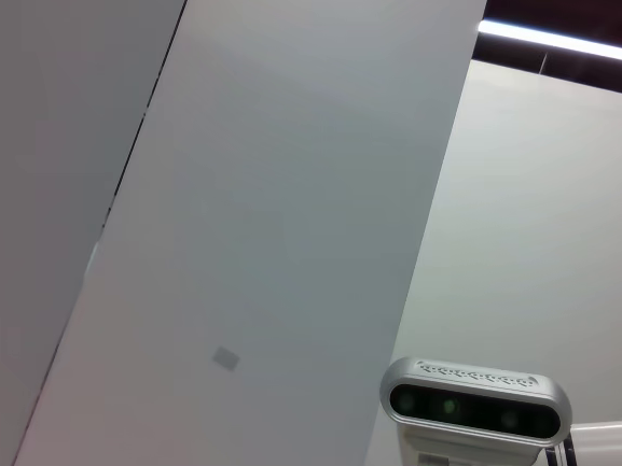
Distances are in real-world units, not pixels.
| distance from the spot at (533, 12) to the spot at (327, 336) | 3.77 metres |
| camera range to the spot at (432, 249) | 2.34 metres |
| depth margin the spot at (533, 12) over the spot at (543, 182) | 1.60 metres |
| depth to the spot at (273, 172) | 0.87 metres |
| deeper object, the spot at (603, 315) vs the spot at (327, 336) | the spot at (603, 315) |
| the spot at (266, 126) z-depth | 0.88 metres |
